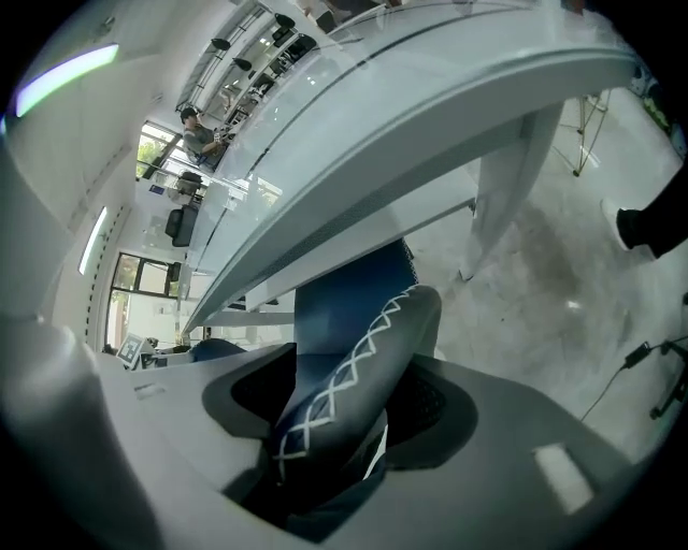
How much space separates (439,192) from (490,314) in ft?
2.056

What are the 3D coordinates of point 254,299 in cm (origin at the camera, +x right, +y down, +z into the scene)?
(-26.9, 8.2, 46.8)

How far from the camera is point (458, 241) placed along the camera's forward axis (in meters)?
0.631

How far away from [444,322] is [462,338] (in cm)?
10.4

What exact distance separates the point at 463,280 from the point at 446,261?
0.114 metres

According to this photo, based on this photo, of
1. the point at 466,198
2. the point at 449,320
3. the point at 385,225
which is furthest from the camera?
the point at 449,320

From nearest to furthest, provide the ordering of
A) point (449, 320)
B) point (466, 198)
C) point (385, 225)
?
point (466, 198) < point (385, 225) < point (449, 320)

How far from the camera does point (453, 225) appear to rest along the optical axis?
652 mm

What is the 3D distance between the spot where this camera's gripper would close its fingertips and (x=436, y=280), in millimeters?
714

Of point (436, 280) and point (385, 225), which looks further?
point (436, 280)

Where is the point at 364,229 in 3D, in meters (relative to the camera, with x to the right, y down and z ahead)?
(0.040, -0.072, 0.264)

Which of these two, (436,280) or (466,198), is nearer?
(466,198)

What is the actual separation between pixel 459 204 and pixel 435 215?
0.036 metres

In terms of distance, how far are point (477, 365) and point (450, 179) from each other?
0.726 metres

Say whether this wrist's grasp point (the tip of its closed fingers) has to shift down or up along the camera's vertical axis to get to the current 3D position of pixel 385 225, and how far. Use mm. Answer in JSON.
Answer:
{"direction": "up", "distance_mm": 127}

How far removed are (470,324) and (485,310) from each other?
84 millimetres

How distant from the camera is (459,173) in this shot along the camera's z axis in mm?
180

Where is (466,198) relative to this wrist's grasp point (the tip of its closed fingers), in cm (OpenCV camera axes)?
(17.3, -15.2, 6.8)

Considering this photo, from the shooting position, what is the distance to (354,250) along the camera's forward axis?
0.888 ft

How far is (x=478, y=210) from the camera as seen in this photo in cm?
17.7

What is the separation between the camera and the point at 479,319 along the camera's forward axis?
1.750ft

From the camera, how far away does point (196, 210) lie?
4.981ft

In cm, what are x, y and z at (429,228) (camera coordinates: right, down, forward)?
(42.9, -21.7, 72.1)

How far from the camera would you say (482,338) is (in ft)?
1.682

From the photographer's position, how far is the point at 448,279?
638 millimetres
